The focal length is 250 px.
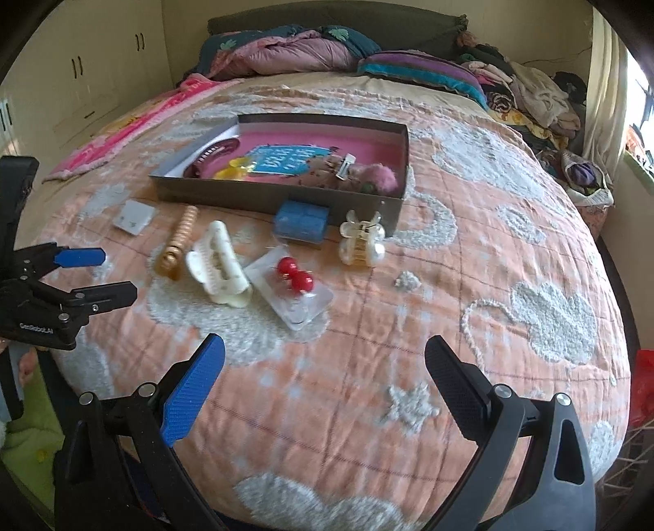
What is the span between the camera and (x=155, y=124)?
0.567 metres

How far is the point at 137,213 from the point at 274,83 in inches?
35.86

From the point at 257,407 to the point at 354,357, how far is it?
7.1cm

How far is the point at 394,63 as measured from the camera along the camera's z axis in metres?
0.819

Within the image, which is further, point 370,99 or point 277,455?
point 370,99

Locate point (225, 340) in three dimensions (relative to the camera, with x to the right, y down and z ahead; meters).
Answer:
(-0.071, 0.051, 0.165)

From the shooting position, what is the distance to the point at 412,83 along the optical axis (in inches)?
33.68

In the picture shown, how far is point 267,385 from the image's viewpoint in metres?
0.146

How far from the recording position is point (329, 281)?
0.196m

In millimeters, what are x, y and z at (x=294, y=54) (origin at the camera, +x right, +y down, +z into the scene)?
(-156, -1084, 919)

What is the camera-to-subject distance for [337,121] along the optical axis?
1.160ft

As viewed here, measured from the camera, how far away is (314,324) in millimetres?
174

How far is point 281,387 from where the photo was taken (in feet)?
0.478

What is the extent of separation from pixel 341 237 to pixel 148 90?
9.740ft

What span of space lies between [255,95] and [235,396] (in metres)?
0.737

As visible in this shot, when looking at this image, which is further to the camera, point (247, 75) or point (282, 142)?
point (247, 75)

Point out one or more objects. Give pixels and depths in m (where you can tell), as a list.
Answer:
- blue packet [300,221]: 0.202 m
- green cloth [28,442]
- folded quilt [294,49]
- amber ribbed hair clip [177,241]: 0.201 m
- white earring card [134,217]: 0.234 m
- grey box [261,196]: 0.222 m

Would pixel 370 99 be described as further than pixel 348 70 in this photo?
No
